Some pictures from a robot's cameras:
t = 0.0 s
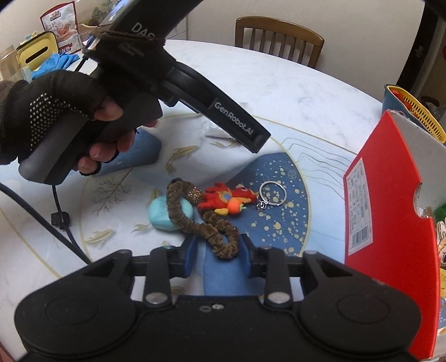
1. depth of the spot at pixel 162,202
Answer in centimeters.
17.5 cm
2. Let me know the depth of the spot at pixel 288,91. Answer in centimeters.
33.7 cm
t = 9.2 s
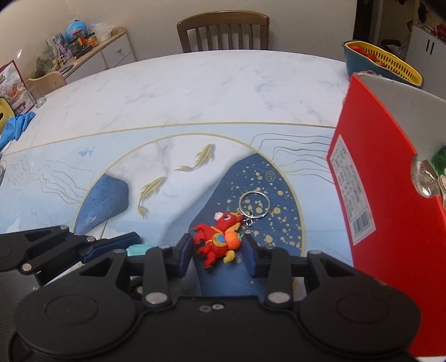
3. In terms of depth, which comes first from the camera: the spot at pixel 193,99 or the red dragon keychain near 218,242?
The red dragon keychain near 218,242
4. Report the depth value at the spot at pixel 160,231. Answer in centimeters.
19.0 cm
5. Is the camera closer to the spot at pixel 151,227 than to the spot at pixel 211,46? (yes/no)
Yes
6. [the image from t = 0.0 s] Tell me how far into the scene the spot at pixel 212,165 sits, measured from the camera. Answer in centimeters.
22.8 cm
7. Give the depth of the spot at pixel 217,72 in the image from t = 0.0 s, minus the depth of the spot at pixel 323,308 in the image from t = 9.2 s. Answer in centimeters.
31.1 cm
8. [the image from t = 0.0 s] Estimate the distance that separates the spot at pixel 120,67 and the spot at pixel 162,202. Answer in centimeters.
11.4 cm
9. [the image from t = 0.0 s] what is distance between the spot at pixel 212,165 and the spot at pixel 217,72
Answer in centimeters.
24.1 cm
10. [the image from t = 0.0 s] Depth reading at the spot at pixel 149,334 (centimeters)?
4.1 cm
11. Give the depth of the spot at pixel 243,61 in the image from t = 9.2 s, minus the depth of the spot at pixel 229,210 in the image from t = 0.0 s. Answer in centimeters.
19.6 cm
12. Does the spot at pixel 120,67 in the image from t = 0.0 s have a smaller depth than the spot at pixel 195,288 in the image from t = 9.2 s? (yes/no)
Yes
